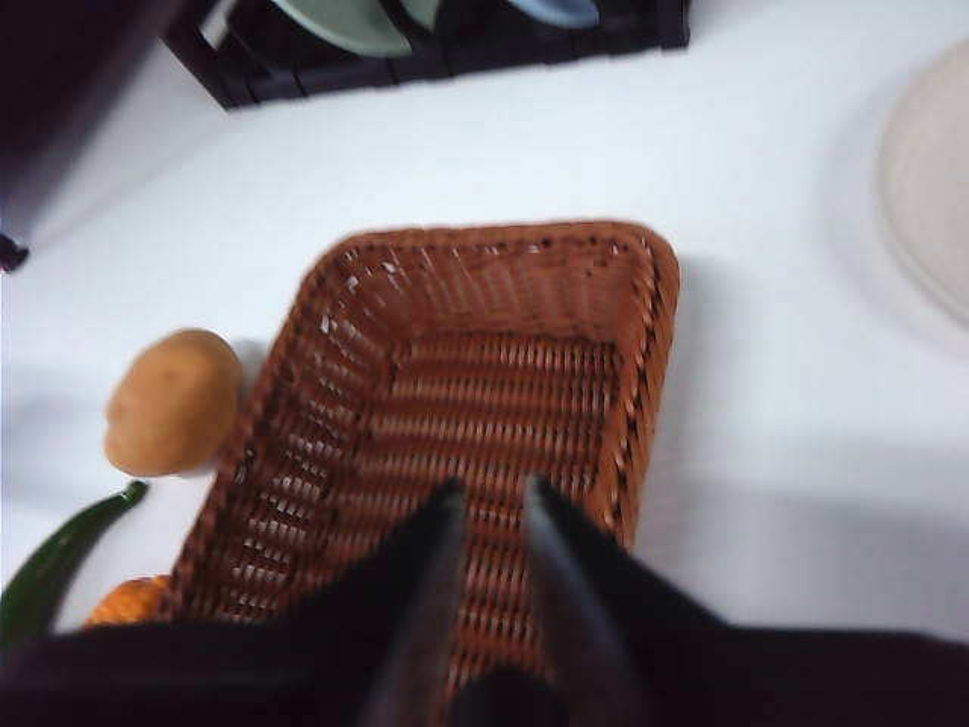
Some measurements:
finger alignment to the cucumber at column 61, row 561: 0.25 m to the left and 0.18 m down
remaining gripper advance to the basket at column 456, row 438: 0.20 m
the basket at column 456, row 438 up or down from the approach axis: down
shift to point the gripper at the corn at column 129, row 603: 0.17 m to the left and 0.15 m down
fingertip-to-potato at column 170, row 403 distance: 0.29 m
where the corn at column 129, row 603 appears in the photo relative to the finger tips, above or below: below
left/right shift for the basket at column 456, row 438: 0.02 m to the left
